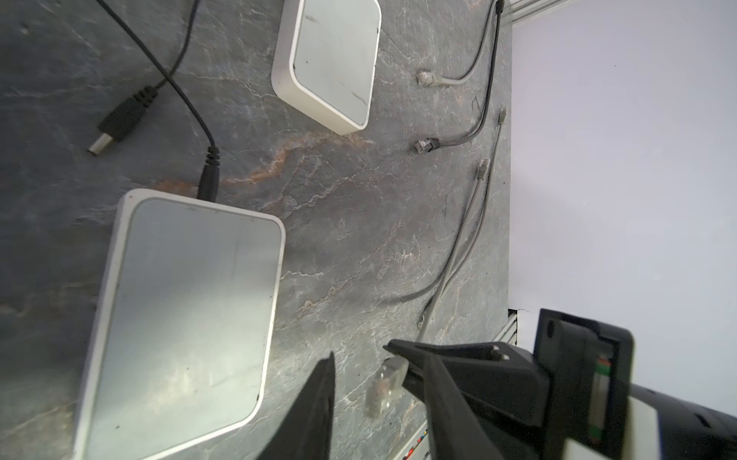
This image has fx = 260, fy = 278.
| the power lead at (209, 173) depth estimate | 12.8 cm |
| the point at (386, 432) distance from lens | 26.3 cm |
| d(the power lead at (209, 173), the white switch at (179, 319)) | 6.4 cm |
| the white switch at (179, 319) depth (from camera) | 11.3 cm |
